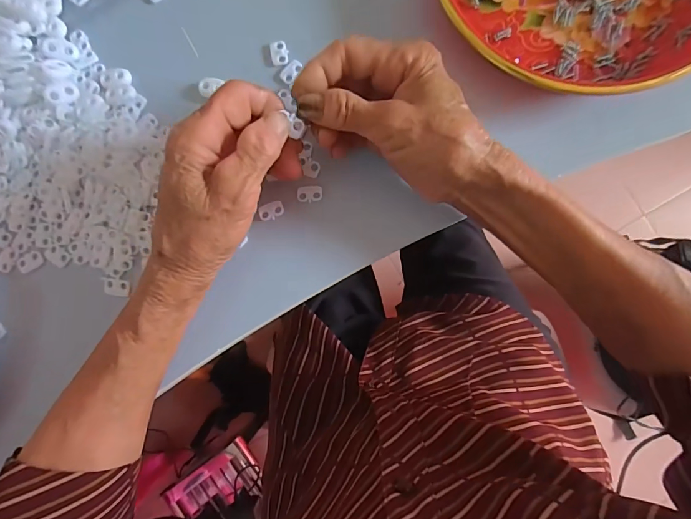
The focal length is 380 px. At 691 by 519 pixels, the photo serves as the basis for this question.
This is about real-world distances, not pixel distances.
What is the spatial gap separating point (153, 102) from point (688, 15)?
386 millimetres

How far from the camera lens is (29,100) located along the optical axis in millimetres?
271

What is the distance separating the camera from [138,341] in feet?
0.714

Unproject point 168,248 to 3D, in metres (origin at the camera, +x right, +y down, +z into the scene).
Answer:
(-0.095, -0.006, 0.204)

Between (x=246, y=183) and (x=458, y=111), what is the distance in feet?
0.393

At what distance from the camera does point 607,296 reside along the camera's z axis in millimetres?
225

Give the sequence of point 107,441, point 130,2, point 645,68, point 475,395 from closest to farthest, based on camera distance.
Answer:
point 107,441, point 645,68, point 130,2, point 475,395

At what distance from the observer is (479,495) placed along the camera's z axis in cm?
22.6

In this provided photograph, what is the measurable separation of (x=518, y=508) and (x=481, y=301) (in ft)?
0.852

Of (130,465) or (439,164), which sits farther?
(130,465)

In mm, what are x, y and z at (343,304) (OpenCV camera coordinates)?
(-3, 58, 490)

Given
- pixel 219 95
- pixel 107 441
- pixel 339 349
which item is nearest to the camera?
pixel 219 95

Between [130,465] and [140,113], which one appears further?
[140,113]

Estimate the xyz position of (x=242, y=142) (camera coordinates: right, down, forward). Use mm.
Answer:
(-55, -63, 202)

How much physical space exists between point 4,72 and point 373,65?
0.262 metres

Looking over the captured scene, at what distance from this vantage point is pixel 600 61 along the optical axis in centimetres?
26.4

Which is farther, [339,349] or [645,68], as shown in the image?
[339,349]

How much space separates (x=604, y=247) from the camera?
0.700 ft

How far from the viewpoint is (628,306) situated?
0.725ft

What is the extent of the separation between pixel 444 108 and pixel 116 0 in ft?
0.880

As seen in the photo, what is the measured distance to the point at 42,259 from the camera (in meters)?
0.276

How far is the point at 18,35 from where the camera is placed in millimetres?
263

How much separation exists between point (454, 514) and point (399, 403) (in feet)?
0.361
